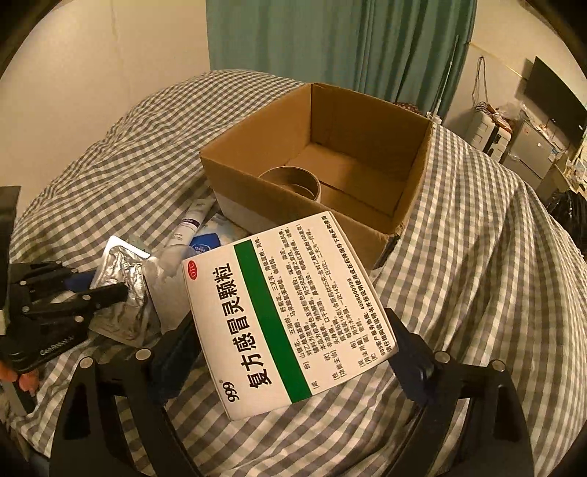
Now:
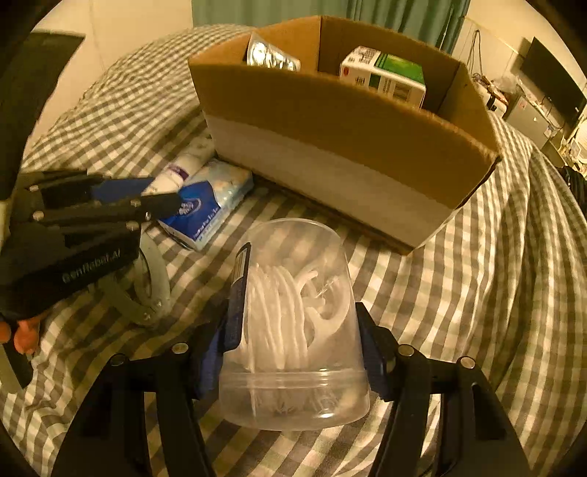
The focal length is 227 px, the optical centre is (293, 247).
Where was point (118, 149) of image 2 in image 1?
[147, 199]
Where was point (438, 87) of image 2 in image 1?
[411, 145]
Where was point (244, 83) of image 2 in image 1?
[236, 182]
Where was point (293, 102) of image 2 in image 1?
[266, 200]
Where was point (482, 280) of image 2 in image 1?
[427, 318]
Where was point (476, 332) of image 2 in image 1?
hidden
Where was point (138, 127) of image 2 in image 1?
[160, 182]
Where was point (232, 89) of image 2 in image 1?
[230, 183]
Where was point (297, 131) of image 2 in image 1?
[271, 216]
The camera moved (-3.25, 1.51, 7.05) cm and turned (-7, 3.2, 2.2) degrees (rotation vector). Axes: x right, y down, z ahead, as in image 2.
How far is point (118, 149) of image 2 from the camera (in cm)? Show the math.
Same point in image 1: (147, 199)
Lens distortion: too large to triangulate
Depth by eye ≈ 16.8 cm
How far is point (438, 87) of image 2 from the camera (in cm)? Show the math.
Same point in image 1: (411, 145)
Lens distortion: too large to triangulate
Depth by eye ≈ 18.1 cm
